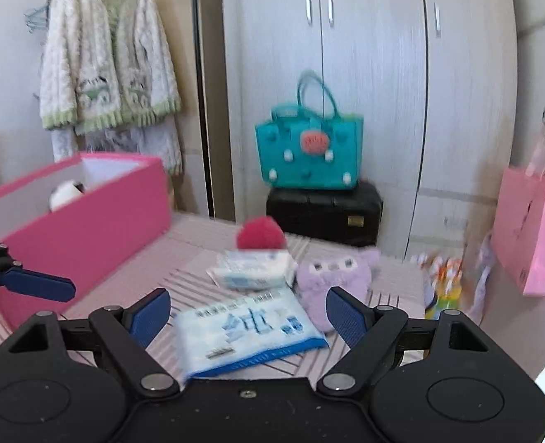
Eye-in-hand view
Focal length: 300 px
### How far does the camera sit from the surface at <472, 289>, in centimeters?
Roughly 91.0 cm.

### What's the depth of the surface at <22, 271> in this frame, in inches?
6.1 in.

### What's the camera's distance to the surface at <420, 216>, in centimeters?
Somewhere near 102.6 cm.

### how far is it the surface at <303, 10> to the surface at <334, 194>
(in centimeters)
~62.1 cm

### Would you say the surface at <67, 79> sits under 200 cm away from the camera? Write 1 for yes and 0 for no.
1

